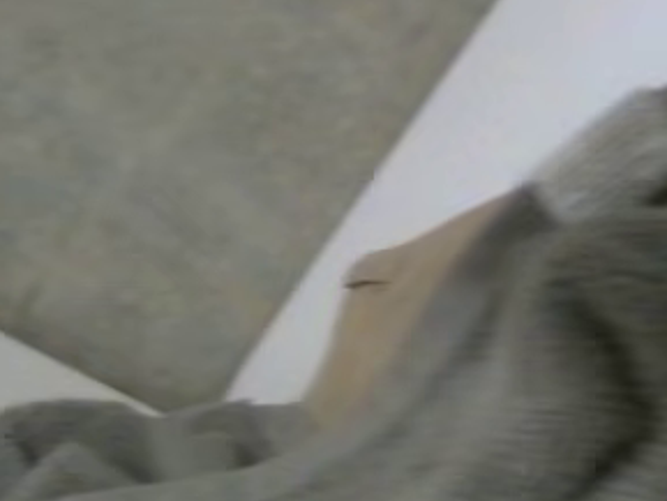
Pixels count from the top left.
What is the true 3D distance from the spot at (204, 183) to the spot at (508, 421)? Give it in m. Just the number.
Answer: 0.394
between the spot at (508, 421) and the spot at (178, 345) which is further from camera
Answer: spot at (178, 345)
In this photo, does the spot at (176, 483) lie less than 0.2m from the point the shot was taken from?
Answer: No.
